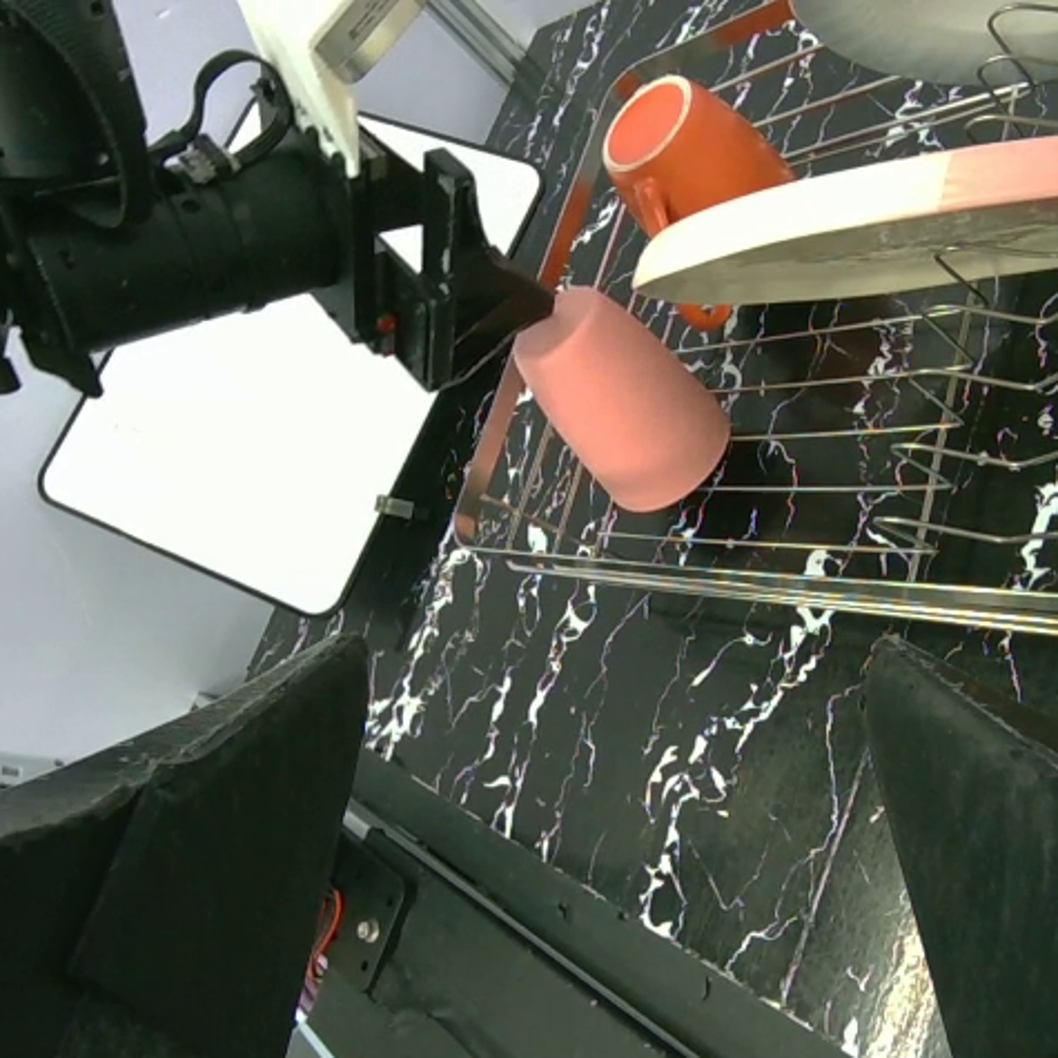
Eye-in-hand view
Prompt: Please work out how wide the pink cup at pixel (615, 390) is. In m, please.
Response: The pink cup at pixel (615, 390) is approximately 0.067 meters in width.

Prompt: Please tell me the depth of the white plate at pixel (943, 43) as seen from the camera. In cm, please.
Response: In this image, the depth of the white plate at pixel (943, 43) is roughly 38.2 centimeters.

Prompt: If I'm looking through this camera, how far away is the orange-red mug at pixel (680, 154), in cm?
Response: Along the camera's viewing axis, the orange-red mug at pixel (680, 154) is 42.6 centimeters out.

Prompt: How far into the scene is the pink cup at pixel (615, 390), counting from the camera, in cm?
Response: The pink cup at pixel (615, 390) lies at roughly 41.6 centimeters from the camera.

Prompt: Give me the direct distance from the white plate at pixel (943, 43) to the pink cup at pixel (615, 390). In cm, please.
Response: Going straight from the white plate at pixel (943, 43) to the pink cup at pixel (615, 390) covers 21.0 centimeters.

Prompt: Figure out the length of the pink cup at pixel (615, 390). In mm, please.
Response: Measured along its longest side, the pink cup at pixel (615, 390) is about 113 millimeters.

